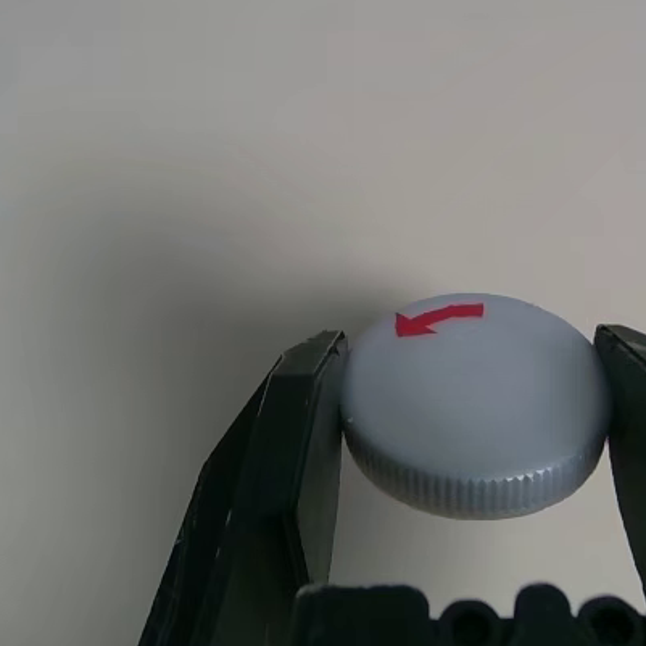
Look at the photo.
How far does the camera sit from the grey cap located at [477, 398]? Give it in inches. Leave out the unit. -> 4.2
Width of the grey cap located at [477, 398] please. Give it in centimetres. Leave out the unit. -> 4.6
